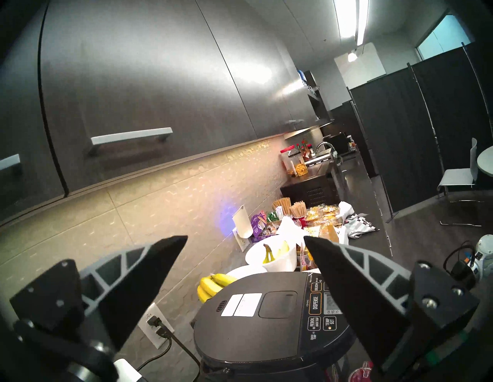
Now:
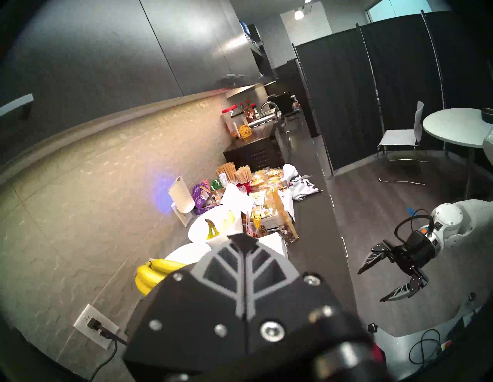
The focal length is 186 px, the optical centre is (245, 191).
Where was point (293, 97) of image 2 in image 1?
[349, 137]
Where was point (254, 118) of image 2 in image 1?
[310, 157]
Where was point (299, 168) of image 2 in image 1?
[356, 206]
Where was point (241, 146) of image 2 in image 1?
[297, 182]
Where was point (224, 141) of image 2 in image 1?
[280, 178]
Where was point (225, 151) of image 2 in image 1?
[282, 187]
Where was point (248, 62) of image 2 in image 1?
[306, 107]
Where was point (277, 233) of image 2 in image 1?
hidden
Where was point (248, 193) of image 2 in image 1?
[303, 227]
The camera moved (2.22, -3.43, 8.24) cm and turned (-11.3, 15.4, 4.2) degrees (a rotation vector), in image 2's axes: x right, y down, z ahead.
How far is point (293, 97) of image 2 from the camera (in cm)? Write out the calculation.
Match in image 1: (349, 137)
Lens distortion: too large to triangulate
Estimated depth ≈ 377.3 cm
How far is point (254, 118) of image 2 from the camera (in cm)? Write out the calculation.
Match in image 1: (310, 157)
Lens distortion: small
Corrected for the turn = (310, 157) rotated by (11.3, -15.4, -4.2) degrees = (256, 117)
Disparity in x = 256 - 254 = 2 px, too small to triangulate
Estimated depth ≈ 172.4 cm
